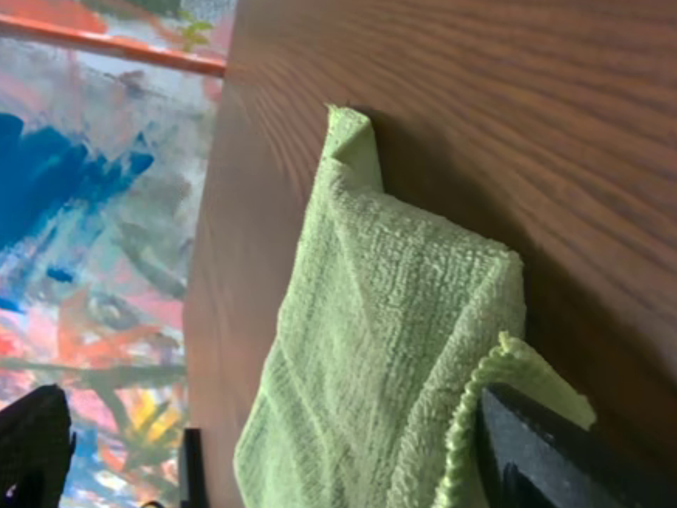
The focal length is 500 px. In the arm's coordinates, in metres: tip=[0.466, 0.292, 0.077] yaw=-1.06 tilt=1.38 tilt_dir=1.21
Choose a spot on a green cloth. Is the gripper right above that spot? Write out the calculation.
Green cloth: at (403, 312)
Spot straight below the gripper: (611, 430)
Gap right in the image ≈ -0.046 m
Gap up in the image ≈ 0.040 m
Image right, in the arm's axes = (cos(yaw), sin(yaw)) = (cos(-1.06), sin(-1.06)) = (0.489, -0.872)
Image up, in the arm's axes = (-sin(yaw), cos(yaw)) = (0.872, 0.489)
Move = gap right * image right + gap up * image up = -0.046 * (0.489, -0.872) + 0.040 * (0.872, 0.489) = (0.012, 0.060) m
Goal = tip + move = (0.466, 0.292) + (0.012, 0.060) = (0.478, 0.352) m
Distance to move = sqrt(0.012^2 + 0.060^2) = 0.061 m
Lined up (within 0.02 m)? 0.061 >= 0.02, so no
